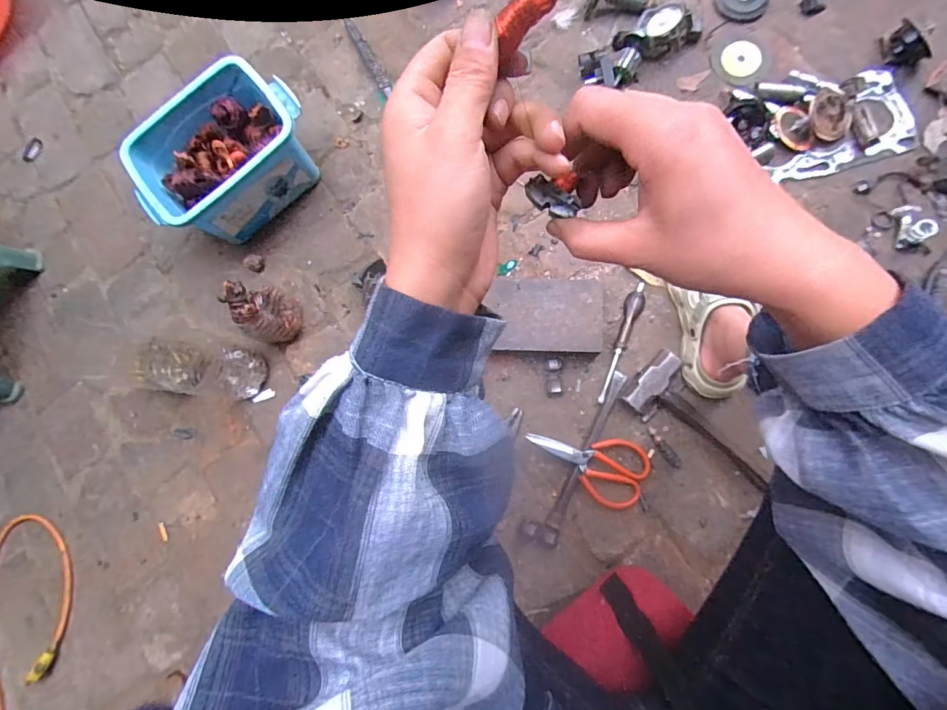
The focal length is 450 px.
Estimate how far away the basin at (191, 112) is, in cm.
79.4
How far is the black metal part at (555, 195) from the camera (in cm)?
24.6
